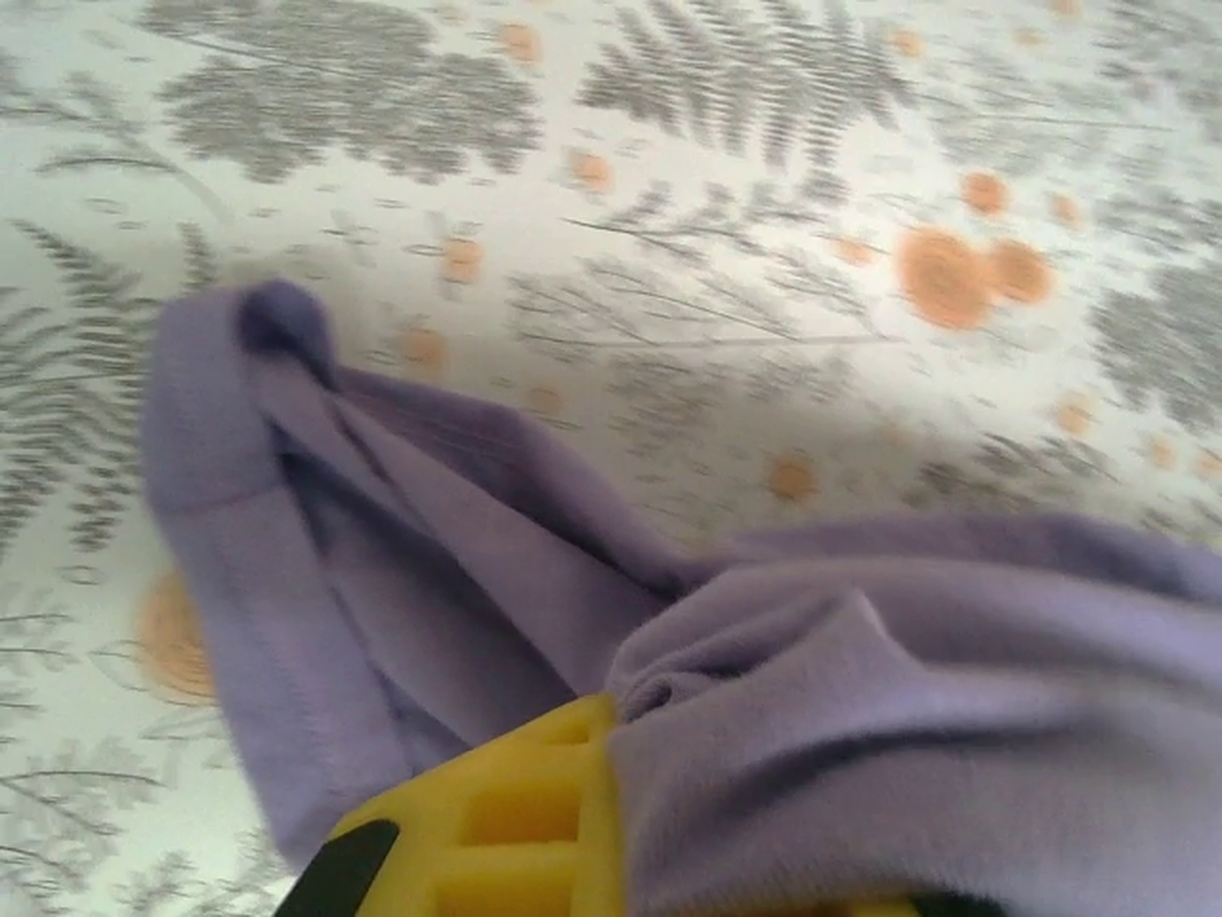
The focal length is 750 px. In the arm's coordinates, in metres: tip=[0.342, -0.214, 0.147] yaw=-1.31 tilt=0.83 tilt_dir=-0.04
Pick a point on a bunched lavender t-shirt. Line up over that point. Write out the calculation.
Bunched lavender t-shirt: pixel (917, 726)
Spot straight below the gripper: (495, 721)
Gap right in the image ≈ 0.024 m
Gap up in the image ≈ 0.000 m
Image right, in the arm's axes = (cos(yaw), sin(yaw)) = (cos(-1.31), sin(-1.31)) = (0.258, -0.966)
Image up, in the arm's axes = (-sin(yaw), cos(yaw)) = (0.966, 0.258)
Move = gap right × image right + gap up × image up = 0.024 × (0.258, -0.966) + 0.000 × (0.966, 0.258) = (0.006, -0.023) m
New position = tip + move = (0.342, -0.214) + (0.006, -0.023) = (0.348, -0.237) m
Length of the move = √(0.006² + (-0.023)²) = 0.024 m
Lined up already (within 0.02 m)? 0.024 ≥ 0.02, so no
